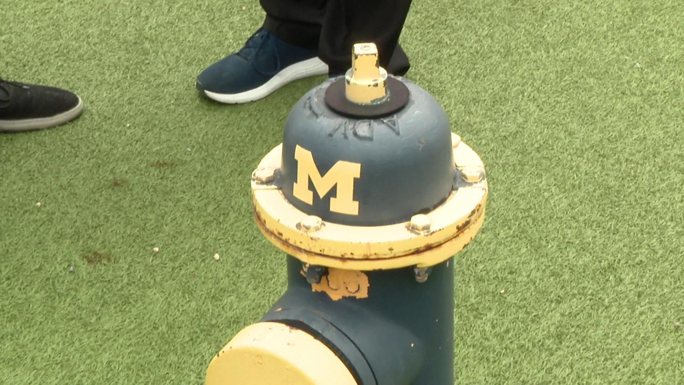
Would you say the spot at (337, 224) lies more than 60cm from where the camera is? yes
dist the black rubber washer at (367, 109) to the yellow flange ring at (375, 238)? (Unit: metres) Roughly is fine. 0.17m
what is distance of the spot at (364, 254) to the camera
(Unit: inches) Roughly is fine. 60in
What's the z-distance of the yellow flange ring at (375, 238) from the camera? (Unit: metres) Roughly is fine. 1.51m
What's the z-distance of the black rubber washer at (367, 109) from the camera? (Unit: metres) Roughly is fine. 1.52m
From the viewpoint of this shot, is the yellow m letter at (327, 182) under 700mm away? no
